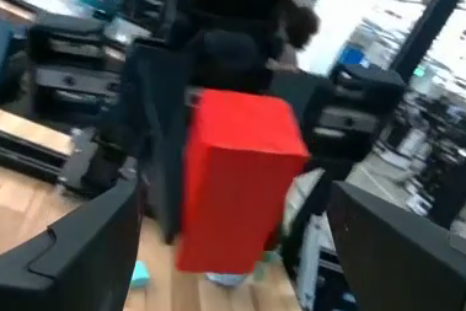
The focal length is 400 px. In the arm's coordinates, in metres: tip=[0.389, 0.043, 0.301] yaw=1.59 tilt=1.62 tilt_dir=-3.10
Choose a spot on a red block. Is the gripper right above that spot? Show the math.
Red block: pixel (235, 183)
Going straight down, the gripper lands at: (243, 201)
Offset right in the image ≈ -0.002 m
Offset up in the image ≈ 0.008 m
Image right, in the arm's axes = (cos(yaw), sin(yaw)) = (cos(1.59), sin(1.59)) = (-0.019, 1.000)
Image up, in the arm's axes = (-sin(yaw), cos(yaw)) = (-1.000, -0.019)
Move = offset right * image right + offset up * image up = -0.002 * (-0.019, 1.000) + 0.008 * (-1.000, -0.019) = (-0.008, -0.002) m
New position = tip + move = (0.389, 0.043) + (-0.008, -0.002) = (0.381, 0.041) m
Distance to move = sqrt((-0.008)^2 + (-0.002)^2) = 0.008 m
Lined up (within 0.02 m)? 0.008 < 0.02, so yes
